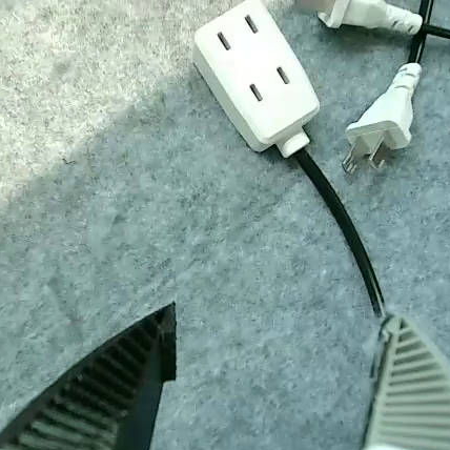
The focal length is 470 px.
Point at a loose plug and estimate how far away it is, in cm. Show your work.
Pixel: (379, 127)
Edges: (370, 106), (409, 141)
Span in the image = sqrt((409 - 370)**2 + (141 - 106)**2) = 52 px
True span ~ 2.1 cm
Depth = focal length * true span / span in the image = 470 * 2.1 / 52 = 19.0 cm
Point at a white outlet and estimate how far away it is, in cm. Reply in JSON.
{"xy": [257, 74], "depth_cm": 17.4}
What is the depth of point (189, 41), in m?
0.192
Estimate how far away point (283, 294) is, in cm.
18.9
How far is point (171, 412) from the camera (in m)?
0.185
